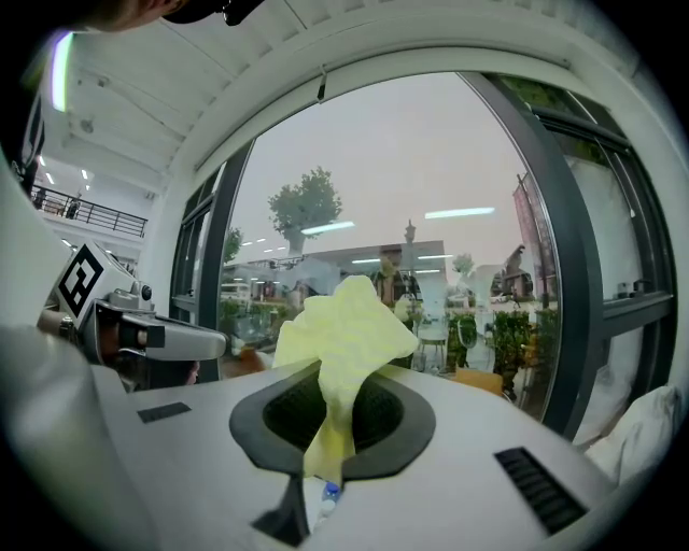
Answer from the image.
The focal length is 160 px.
Along the camera's viewing axis, the spot at (332, 393) is 8 centimetres out.
In camera coordinates, the spot at (209, 248) has a depth of 83 centimetres.
The spot at (467, 380) has a depth from the camera of 38 centimetres.
Of the spot at (345, 391) and the spot at (455, 345), the camera is farther from the spot at (455, 345).
